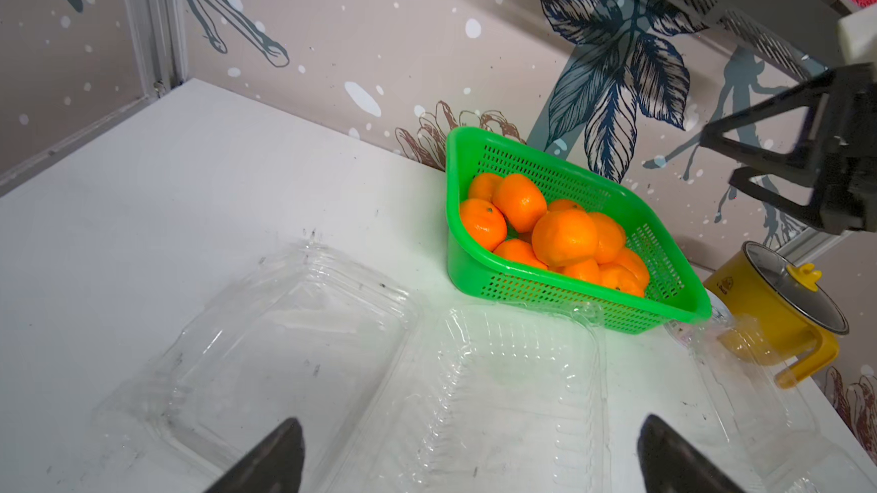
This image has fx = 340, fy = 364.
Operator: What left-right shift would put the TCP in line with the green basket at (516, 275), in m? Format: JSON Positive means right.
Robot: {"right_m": 0.048}
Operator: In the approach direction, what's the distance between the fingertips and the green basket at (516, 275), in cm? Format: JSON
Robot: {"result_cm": 22.7}
